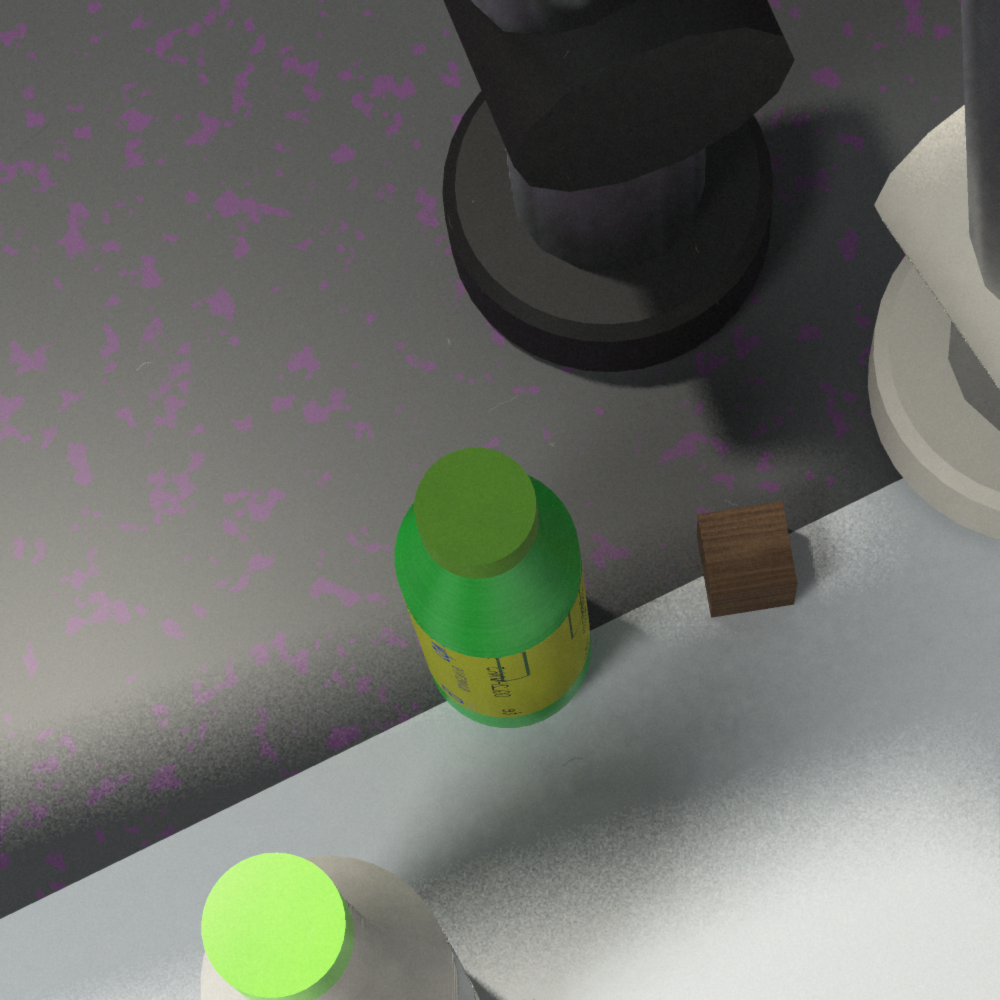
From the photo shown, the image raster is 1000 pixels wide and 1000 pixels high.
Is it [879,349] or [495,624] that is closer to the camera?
[495,624]

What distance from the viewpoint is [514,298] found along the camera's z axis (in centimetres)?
84.9

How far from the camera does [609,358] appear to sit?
86.1cm

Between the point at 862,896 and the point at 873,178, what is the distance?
220 mm

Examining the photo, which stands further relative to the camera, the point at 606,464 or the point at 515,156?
the point at 606,464

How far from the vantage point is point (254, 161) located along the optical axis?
90.3 centimetres

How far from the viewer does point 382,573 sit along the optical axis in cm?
86.3

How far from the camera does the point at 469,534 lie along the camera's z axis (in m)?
0.71

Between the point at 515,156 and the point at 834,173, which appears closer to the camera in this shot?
the point at 515,156

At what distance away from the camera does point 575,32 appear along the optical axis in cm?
69.0

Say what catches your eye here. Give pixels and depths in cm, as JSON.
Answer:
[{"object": "bottle", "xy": [495, 589], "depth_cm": 73.0}]

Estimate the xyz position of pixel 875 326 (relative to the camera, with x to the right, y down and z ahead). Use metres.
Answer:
(0.109, -0.050, 0.843)

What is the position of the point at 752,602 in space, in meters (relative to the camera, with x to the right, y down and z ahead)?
(0.073, 0.030, 0.843)

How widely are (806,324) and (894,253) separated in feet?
0.12

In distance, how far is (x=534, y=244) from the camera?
2.798ft

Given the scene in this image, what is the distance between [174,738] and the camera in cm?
85.3

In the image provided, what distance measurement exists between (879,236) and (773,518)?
105mm

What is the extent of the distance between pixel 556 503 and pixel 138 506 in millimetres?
172
